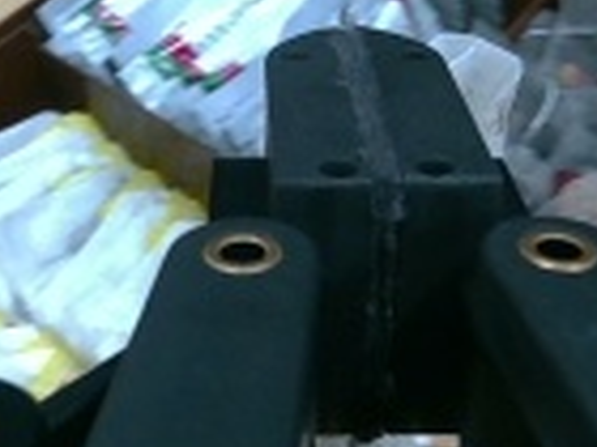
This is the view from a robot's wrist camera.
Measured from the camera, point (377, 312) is 91 mm away.
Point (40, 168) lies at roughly 292 mm from the camera.
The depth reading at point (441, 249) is 89 mm.
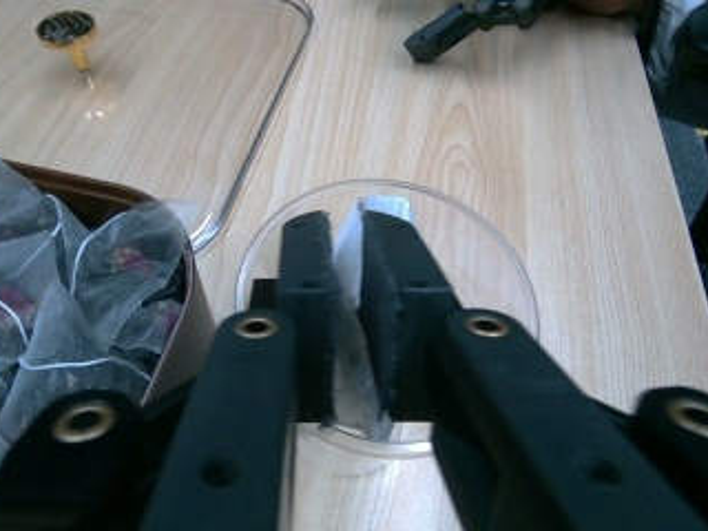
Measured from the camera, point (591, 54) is 345 mm away.
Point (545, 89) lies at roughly 319 mm from the camera.
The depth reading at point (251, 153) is 264 mm.
